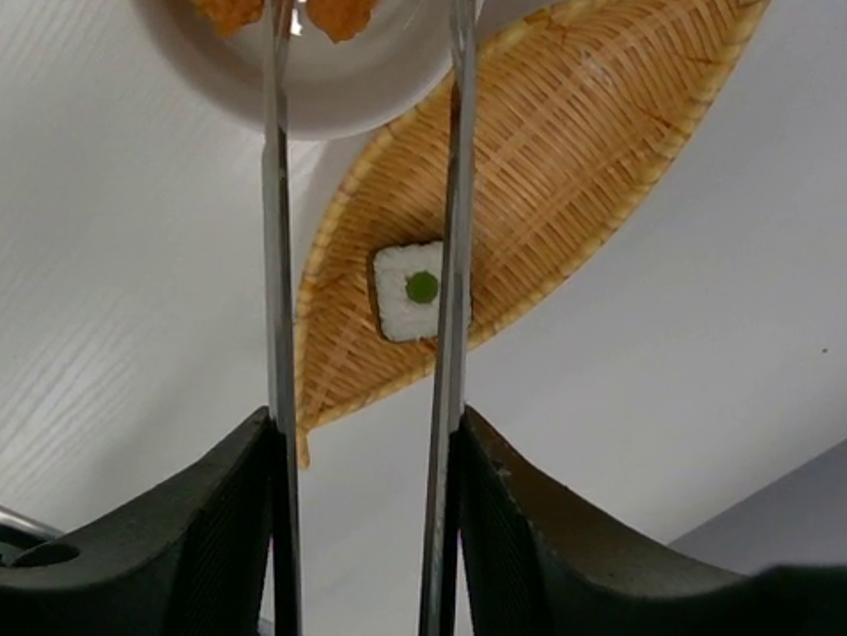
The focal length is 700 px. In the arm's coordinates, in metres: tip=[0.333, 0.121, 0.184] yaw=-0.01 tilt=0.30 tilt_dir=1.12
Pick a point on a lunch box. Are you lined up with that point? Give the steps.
Lunch box: pixel (346, 101)
Going straight down, the gripper lands at: (316, 138)
Error right in the picture ≈ 0.009 m
Error up in the picture ≈ 0.028 m
Picture right, in the arm's axes = (cos(yaw), sin(yaw)) = (cos(-0.01), sin(-0.01)) = (1.000, -0.010)
Picture up, in the arm's axes = (-sin(yaw), cos(yaw)) = (0.010, 1.000)
Move = error right · picture right + error up · picture up = 0.009 · (1.000, -0.010) + 0.028 · (0.010, 1.000) = (0.009, 0.028) m
Goal = tip + move = (0.333, 0.121) + (0.009, 0.028) = (0.342, 0.149) m
Distance to move = √(0.009² + 0.028²) = 0.029 m
Lined up (within 0.02 m)? 0.029 ≥ 0.02, so no
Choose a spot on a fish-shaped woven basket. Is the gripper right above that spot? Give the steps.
Fish-shaped woven basket: pixel (594, 119)
Going straight down, the gripper lands at: (316, 138)
Error right in the picture ≈ 0.113 m
Error up in the picture ≈ 0.010 m
Picture right, in the arm's axes = (cos(yaw), sin(yaw)) = (cos(-0.01), sin(-0.01)) = (1.000, -0.010)
Picture up, in the arm's axes = (-sin(yaw), cos(yaw)) = (0.010, 1.000)
Move = error right · picture right + error up · picture up = 0.113 · (1.000, -0.010) + 0.010 · (0.010, 1.000) = (0.113, 0.009) m
Goal = tip + move = (0.333, 0.121) + (0.113, 0.009) = (0.446, 0.130) m
Distance to move = √(0.113² + 0.009²) = 0.113 m
Lined up (within 0.02 m)? 0.113 ≥ 0.02, so no
